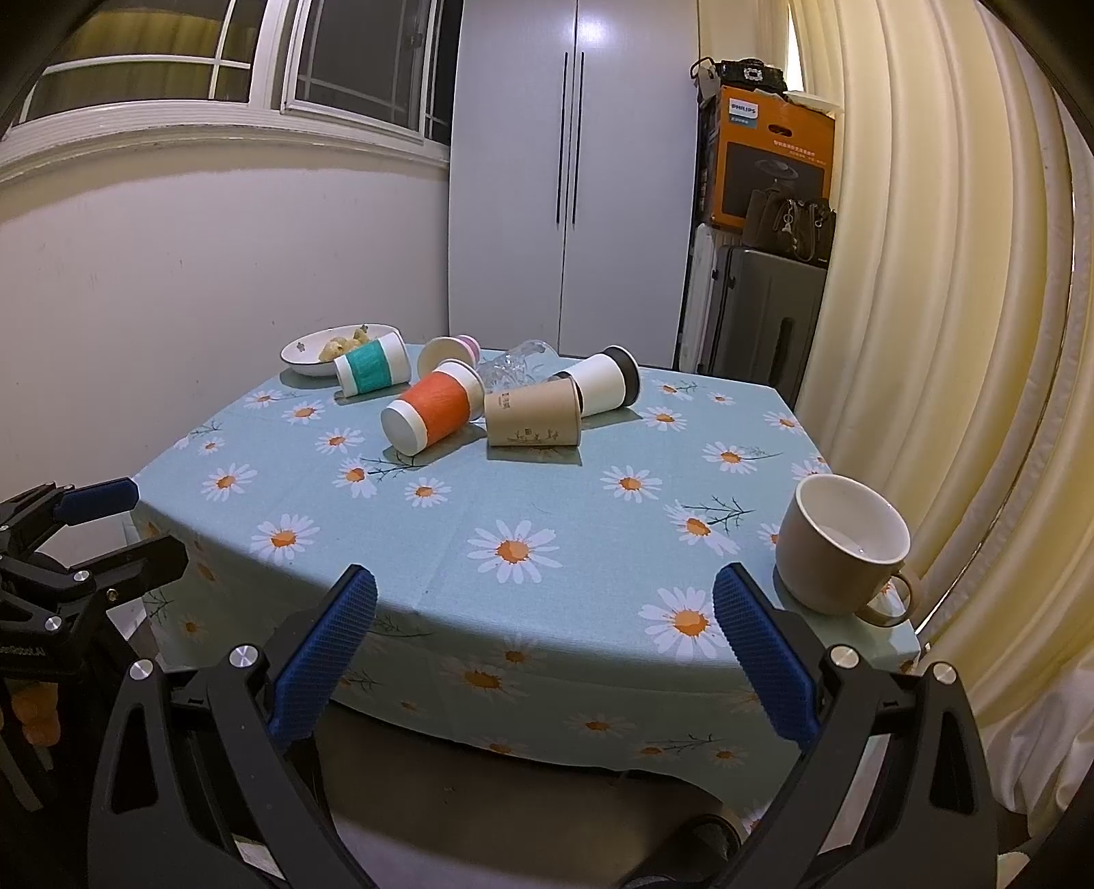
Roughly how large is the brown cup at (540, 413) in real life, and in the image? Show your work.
Physical size ≈ 8.7 cm
Edges: (485, 417), (580, 411)
Size in the image = √((580 − 485)² + (417 − 411)²) = 95 px
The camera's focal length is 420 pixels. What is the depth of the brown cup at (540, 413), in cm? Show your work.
Distance from the camera = focal length × physical size ÷ size in the image = 420 × 8.7 ÷ 95 = 38.5 cm
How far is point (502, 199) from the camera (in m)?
1.49
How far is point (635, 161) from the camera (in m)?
1.31
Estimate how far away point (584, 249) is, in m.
1.54
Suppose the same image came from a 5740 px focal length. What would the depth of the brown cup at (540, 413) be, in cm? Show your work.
Distance from the camera = focal length × physical size ÷ size in the image = 5740 × 8.7 ÷ 95 = 525.7 cm
